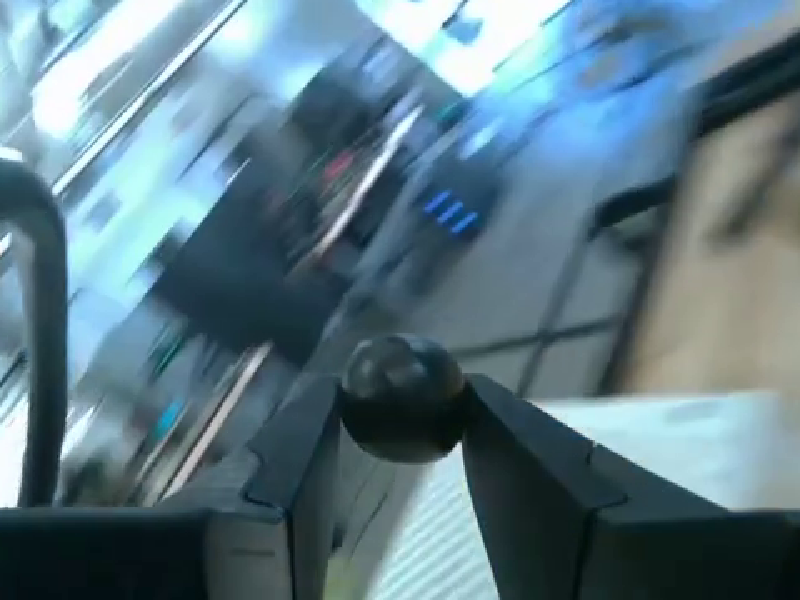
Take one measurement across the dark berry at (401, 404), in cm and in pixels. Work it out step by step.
Physical span ≈ 2.3 cm
Edges: (398, 462), (405, 335)
Span in pixels = √((405 − 398)² + (462 − 335)²) = 127 px
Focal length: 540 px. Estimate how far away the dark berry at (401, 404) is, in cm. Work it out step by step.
Depth = focal length × physical span ÷ span in pixels = 540 × 2.3 ÷ 127 = 9.8 cm
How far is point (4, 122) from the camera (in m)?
3.182
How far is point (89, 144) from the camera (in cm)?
347.9
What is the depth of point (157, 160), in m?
3.600
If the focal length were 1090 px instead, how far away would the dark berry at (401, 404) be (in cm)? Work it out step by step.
Depth = focal length × physical span ÷ span in pixels = 1090 × 2.3 ÷ 127 = 19.7 cm
